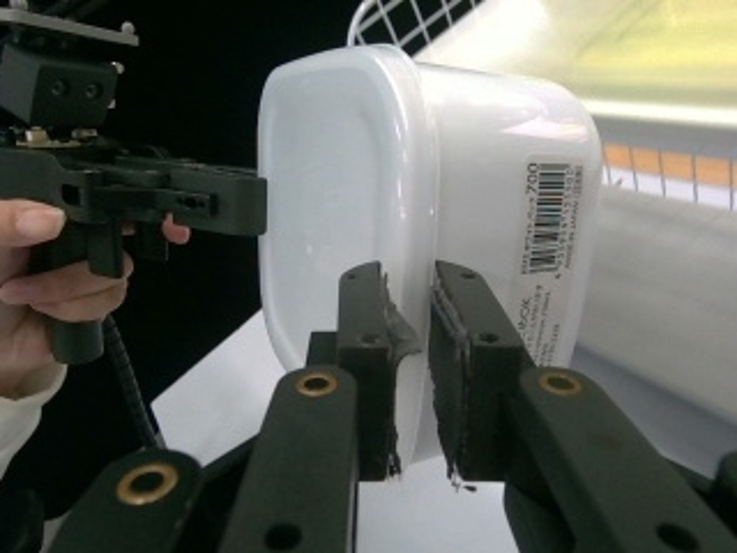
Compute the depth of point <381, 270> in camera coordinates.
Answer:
Roughly 121 millimetres.
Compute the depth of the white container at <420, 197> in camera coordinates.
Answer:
Roughly 113 millimetres.
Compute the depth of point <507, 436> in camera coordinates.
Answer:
Roughly 76 millimetres.
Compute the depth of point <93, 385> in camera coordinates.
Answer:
Roughly 1218 millimetres.
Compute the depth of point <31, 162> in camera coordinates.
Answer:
Roughly 197 millimetres.
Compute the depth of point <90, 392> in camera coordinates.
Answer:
Roughly 1222 millimetres.
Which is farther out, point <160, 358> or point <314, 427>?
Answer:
The farther one is point <160, 358>.
